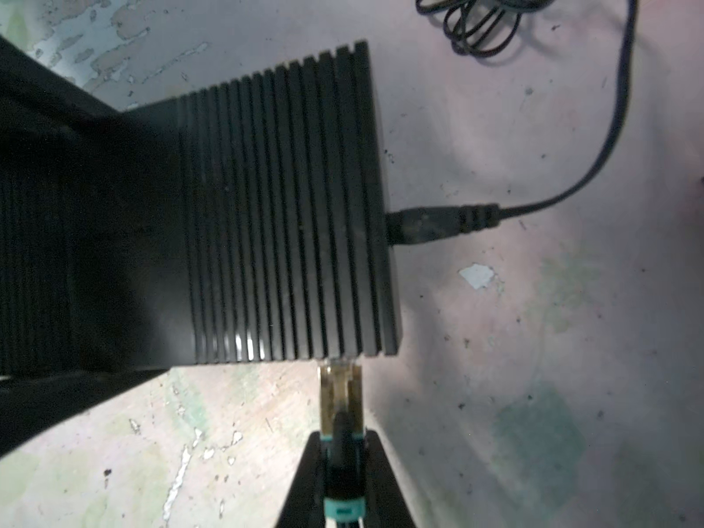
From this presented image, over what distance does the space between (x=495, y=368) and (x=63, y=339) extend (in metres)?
0.142

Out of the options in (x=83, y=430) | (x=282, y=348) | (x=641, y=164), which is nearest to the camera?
(x=282, y=348)

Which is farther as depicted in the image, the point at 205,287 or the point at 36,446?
the point at 36,446

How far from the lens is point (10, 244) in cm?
8.3

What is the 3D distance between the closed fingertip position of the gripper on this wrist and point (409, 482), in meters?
0.046

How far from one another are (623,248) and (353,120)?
115 mm

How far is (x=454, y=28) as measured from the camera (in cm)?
13.6

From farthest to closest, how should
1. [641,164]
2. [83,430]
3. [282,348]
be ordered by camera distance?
[83,430], [641,164], [282,348]

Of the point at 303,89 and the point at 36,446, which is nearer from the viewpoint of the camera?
the point at 303,89

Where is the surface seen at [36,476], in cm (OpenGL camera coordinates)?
(-16.5, -10.3, -14.4)

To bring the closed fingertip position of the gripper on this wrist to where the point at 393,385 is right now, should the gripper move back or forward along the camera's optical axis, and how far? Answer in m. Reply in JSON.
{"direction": "forward", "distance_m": 0.030}

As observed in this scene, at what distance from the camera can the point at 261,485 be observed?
4.94 inches

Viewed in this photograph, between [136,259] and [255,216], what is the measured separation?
0.116ft

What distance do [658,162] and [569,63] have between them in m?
0.049

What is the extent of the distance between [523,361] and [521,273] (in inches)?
1.26

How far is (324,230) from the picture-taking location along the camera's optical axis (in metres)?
0.065

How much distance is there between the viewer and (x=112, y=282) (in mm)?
76

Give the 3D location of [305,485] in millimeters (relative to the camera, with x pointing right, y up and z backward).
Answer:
(-11, -49, -68)

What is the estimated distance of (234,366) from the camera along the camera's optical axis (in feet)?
0.439

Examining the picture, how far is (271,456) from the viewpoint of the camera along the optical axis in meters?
0.126

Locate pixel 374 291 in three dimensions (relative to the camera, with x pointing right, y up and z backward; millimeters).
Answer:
(5, -6, -64)

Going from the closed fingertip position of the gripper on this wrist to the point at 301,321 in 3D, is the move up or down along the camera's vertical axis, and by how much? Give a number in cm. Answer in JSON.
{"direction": "up", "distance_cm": 4.2}

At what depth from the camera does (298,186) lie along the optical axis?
0.069 metres

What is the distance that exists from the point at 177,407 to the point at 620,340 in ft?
0.613

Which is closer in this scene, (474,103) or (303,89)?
(303,89)

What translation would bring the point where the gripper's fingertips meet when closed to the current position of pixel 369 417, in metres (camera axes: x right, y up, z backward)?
(0.012, -0.006, -0.030)

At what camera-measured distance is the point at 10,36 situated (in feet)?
0.596
